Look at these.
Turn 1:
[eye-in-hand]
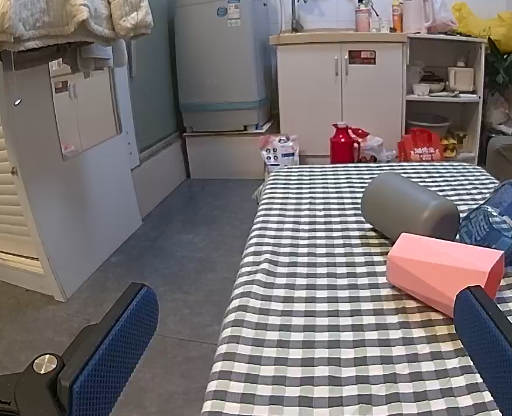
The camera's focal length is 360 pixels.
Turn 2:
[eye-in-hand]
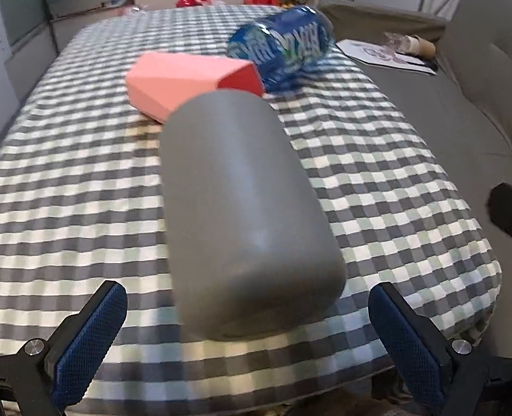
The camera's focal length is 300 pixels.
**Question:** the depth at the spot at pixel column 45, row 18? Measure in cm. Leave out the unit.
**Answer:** 124.7

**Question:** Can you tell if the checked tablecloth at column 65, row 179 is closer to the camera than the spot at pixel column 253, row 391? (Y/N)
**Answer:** N

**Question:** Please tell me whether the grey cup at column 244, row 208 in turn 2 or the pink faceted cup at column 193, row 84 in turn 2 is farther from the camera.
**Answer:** pink faceted cup

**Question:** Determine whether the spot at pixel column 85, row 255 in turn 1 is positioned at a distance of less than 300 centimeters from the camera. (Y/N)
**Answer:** Y

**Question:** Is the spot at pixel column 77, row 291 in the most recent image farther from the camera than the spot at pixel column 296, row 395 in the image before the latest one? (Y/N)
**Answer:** N

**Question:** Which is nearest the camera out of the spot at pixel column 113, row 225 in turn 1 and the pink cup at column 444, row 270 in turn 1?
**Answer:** pink cup at column 444, row 270 in turn 1

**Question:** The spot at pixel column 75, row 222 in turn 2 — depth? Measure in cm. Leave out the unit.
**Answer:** 16.5

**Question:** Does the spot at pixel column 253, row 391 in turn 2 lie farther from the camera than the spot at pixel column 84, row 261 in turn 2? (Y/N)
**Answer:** N

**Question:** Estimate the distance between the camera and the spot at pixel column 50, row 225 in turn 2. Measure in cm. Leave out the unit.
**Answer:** 16.2

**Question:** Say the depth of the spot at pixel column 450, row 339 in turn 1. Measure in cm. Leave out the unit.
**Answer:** 24.9

